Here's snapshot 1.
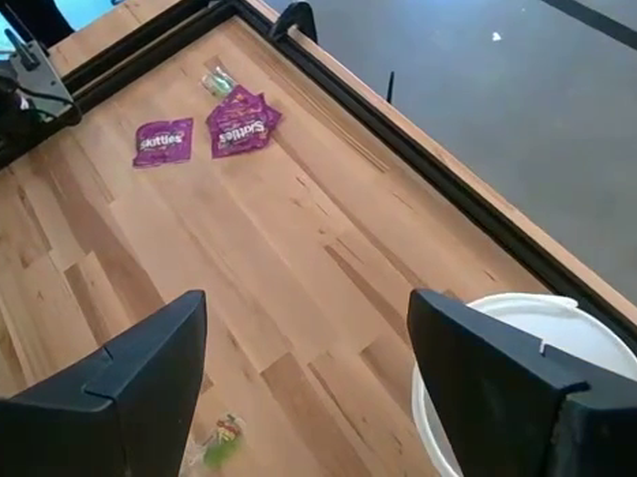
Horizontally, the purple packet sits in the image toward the left.
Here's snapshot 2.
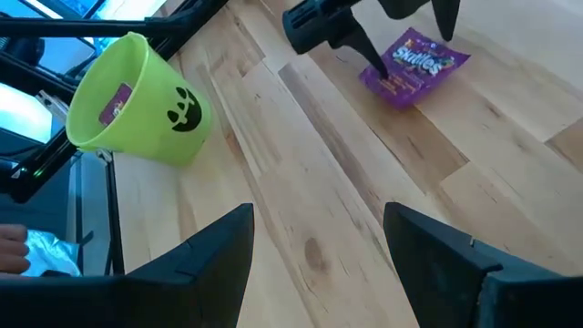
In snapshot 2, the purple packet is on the right.
